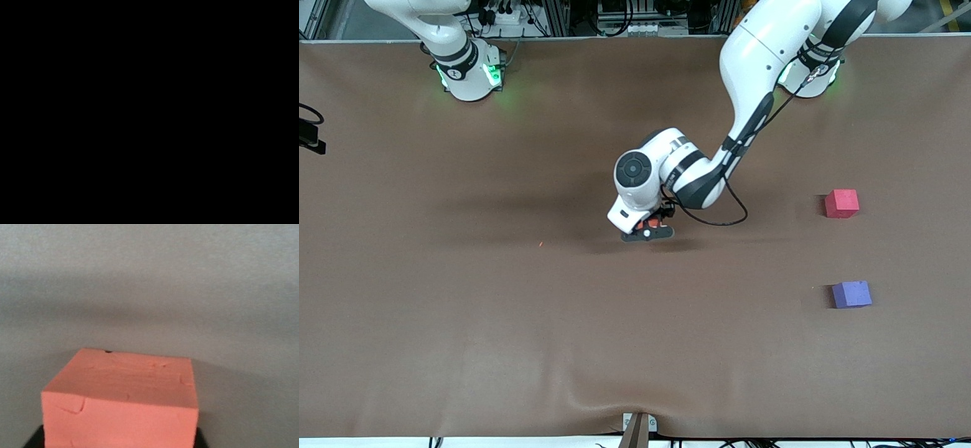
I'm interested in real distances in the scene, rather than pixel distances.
The spot at (89, 304) lies at a distance from the spot at (13, 397) of about 7.6 cm.
In this image, the depth of the orange block at (121, 395) is roughly 11.2 cm.
The distance from the camera to the spot at (170, 409) is 10.8 cm.
The segment joining the spot at (69, 346) and the orange block at (121, 395) has a length of 6.3 cm.
